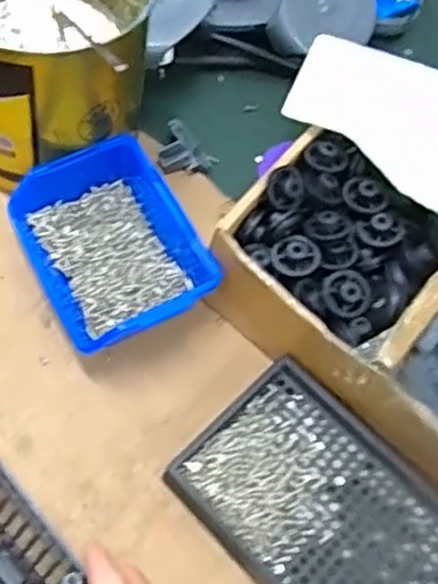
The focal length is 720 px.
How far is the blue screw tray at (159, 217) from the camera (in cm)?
40.8
